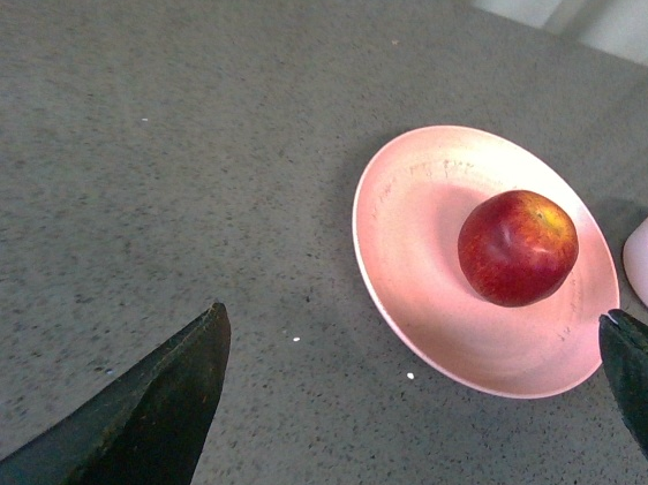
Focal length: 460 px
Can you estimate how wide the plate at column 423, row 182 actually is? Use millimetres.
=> 219 mm.
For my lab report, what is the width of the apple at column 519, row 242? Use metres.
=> 0.076 m.
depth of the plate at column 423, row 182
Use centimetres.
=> 38.4 cm.
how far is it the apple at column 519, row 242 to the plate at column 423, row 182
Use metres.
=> 0.108 m.
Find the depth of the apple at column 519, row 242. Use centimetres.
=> 30.2 cm.
